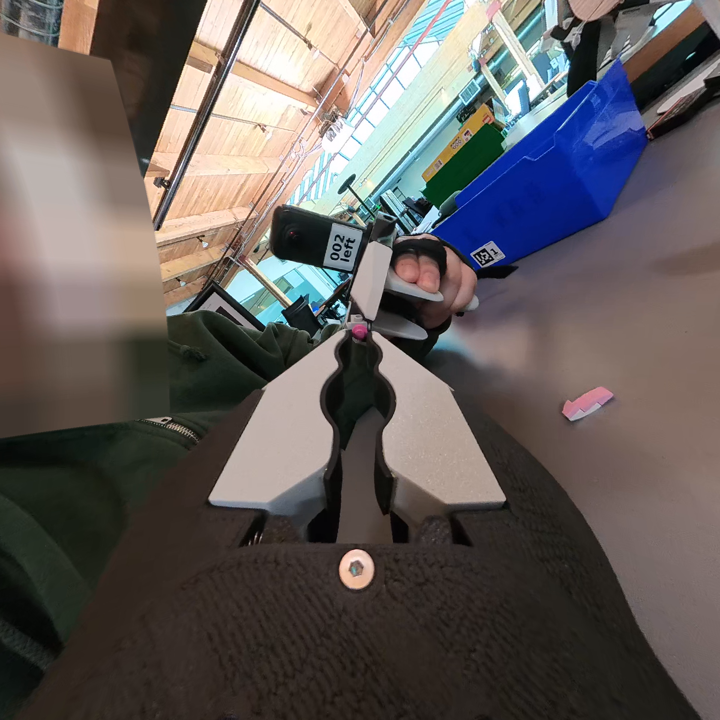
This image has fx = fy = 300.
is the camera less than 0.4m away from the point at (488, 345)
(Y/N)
Y
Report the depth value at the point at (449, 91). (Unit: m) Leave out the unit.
4.984
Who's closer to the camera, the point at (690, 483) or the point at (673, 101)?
point at (690, 483)
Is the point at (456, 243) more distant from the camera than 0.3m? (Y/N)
Y
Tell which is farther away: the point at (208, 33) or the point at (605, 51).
point at (208, 33)
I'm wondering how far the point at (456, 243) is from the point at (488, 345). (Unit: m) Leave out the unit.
0.200
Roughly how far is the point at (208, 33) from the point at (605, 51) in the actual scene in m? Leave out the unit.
4.080
